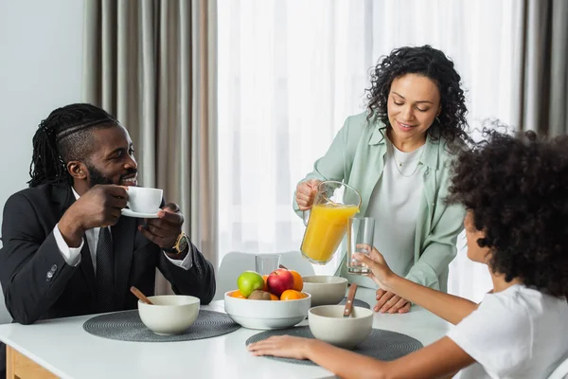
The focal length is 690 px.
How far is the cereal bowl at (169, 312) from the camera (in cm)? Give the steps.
Edge pixels: (137, 308), (200, 308)
Physical size ≈ 13.7 cm
Apparent size = 200 - 137 = 63 px
Depth = focal length × physical size / apparent size = 690 × 13.7 / 63 = 150.0 cm
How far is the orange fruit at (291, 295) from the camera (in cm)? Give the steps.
Edge pixels: (280, 297), (305, 295)
Physical size ≈ 6.0 cm
Apparent size = √((305 - 280)² + (297 - 295)²) = 25 px
Depth = focal length × physical size / apparent size = 690 × 6.0 / 25 = 165.6 cm
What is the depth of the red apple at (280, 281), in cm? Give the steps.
Edge pixels: (266, 282), (294, 282)
Physical size ≈ 6.6 cm
Apparent size = 294 - 266 = 28 px
Depth = focal length × physical size / apparent size = 690 × 6.6 / 28 = 162.6 cm
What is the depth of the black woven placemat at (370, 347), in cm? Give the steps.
Edge pixels: (246, 345), (422, 345)
Physical size ≈ 38.6 cm
Apparent size = 422 - 246 = 176 px
Depth = focal length × physical size / apparent size = 690 × 38.6 / 176 = 151.3 cm
